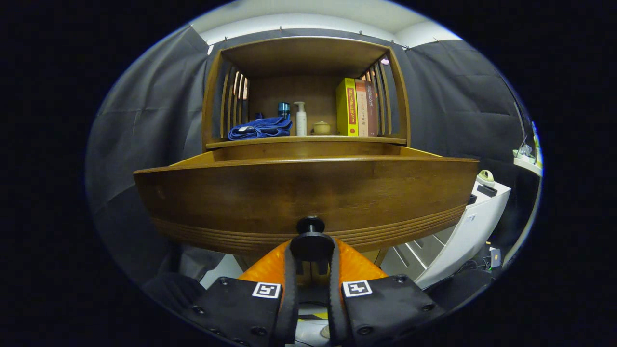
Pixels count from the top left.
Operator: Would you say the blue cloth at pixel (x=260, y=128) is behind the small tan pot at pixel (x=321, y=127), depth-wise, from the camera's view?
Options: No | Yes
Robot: No
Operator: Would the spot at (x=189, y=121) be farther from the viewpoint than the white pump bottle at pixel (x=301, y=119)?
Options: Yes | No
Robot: Yes
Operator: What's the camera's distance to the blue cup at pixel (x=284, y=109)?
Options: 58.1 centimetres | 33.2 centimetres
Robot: 58.1 centimetres
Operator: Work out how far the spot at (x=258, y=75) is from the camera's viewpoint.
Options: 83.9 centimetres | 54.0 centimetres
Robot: 54.0 centimetres
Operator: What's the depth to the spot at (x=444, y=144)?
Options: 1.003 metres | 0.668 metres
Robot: 1.003 metres
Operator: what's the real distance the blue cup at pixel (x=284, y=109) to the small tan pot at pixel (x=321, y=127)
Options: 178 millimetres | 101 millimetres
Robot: 178 millimetres
